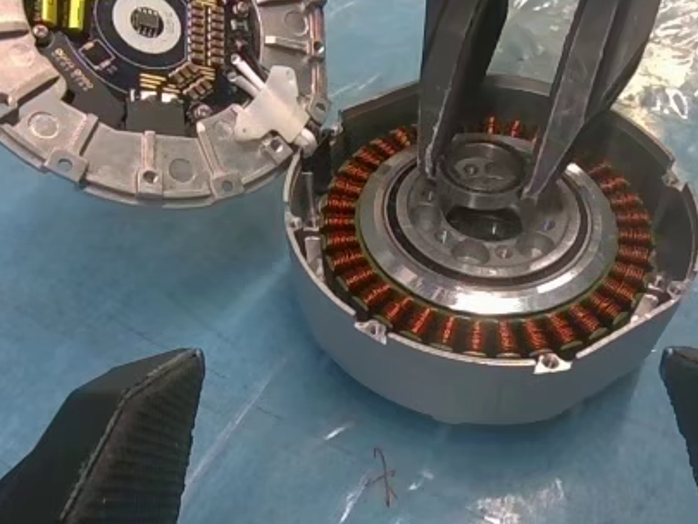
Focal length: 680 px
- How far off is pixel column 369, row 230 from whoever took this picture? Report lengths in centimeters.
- 15.7 cm
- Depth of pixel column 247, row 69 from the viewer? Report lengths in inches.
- 6.7 in
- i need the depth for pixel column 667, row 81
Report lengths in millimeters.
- 231 mm
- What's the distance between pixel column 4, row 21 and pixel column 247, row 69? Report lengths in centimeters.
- 5.3 cm
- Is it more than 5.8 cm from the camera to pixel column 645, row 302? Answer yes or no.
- yes
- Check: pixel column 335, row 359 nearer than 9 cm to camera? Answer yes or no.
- no
